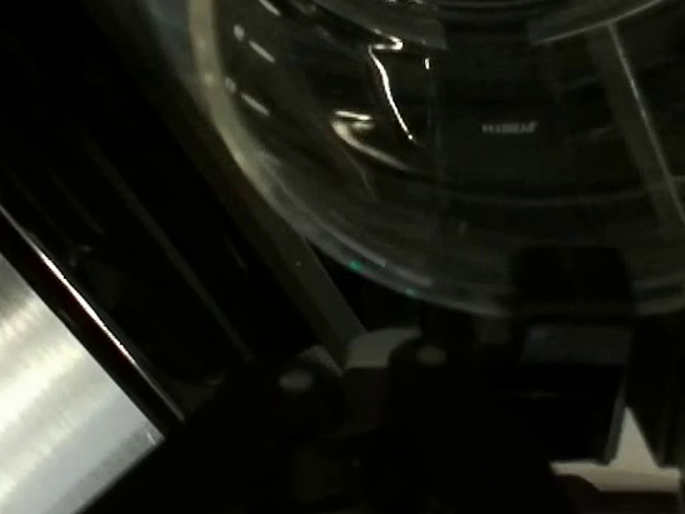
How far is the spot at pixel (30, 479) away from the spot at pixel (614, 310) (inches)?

9.2 inches

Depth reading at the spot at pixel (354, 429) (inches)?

4.6 inches

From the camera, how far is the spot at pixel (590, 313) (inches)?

5.7 inches

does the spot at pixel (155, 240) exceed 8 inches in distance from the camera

yes

